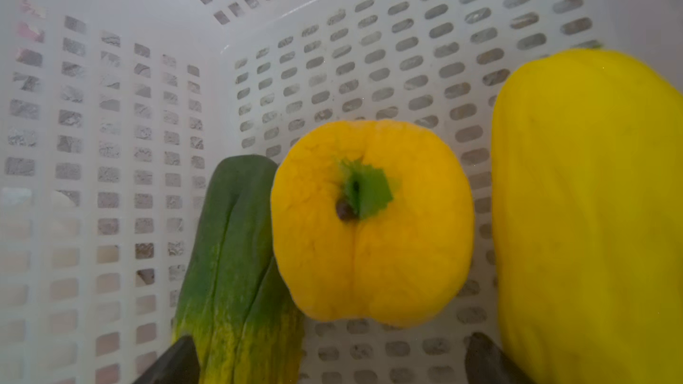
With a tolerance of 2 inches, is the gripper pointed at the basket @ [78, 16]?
no
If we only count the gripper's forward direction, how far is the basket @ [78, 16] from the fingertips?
approx. 0.089 metres
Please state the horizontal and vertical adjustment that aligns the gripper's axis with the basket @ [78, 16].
left: 0.106 metres / up: 0.081 metres
